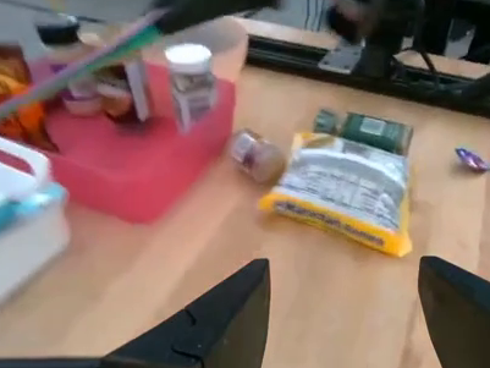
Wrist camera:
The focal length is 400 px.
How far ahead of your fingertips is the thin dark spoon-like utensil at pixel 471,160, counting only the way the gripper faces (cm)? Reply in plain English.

The axial distance from the jaws to the thin dark spoon-like utensil at pixel 471,160 is 34.3 cm.

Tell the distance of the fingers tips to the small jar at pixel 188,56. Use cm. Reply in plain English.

The distance separating the small jar at pixel 188,56 from the fingertips is 35.2 cm.

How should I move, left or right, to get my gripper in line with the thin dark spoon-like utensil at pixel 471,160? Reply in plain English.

With respect to the fingers, the thin dark spoon-like utensil at pixel 471,160 is located on the right.

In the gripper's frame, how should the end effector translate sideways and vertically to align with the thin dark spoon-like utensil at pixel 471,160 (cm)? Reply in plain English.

The sideways and vertical offset from the gripper's axis to the thin dark spoon-like utensil at pixel 471,160 is 17.8 cm right and 5.5 cm down.

